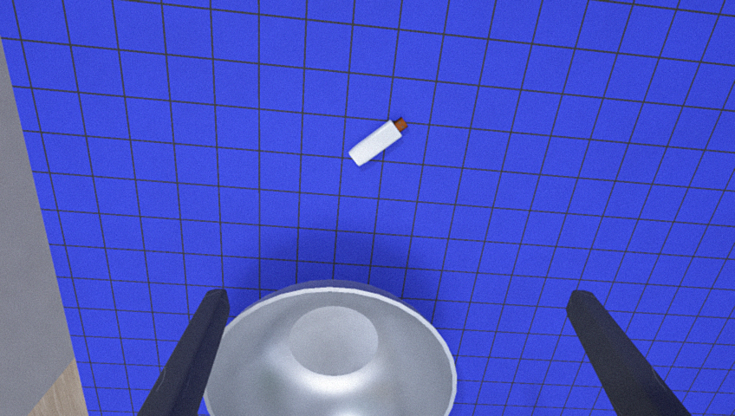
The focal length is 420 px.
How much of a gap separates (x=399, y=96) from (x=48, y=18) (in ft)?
0.701

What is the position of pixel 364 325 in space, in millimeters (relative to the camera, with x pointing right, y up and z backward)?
(-2, -95, -343)

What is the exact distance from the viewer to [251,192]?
29.7cm

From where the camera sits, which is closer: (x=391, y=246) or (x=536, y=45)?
(x=536, y=45)

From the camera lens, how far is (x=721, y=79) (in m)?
0.277

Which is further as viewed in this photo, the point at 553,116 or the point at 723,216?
the point at 723,216

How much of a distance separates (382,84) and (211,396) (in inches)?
9.80

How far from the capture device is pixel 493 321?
0.352m

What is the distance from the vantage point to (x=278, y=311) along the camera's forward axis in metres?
0.327

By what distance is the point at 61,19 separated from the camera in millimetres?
249

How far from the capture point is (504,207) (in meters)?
0.309

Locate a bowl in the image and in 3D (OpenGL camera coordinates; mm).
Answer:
[331,356], at (-30, -125, -355)

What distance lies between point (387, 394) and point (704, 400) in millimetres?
304

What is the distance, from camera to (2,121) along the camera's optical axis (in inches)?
24.70

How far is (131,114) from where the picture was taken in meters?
0.273

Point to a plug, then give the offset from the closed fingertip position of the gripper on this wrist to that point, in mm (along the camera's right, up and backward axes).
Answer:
[378, 140], offset (-2, 69, -163)

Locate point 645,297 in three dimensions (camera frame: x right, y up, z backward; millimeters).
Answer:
(228, -74, -347)

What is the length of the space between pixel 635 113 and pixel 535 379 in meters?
0.239

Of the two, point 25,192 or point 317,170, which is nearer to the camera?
point 317,170
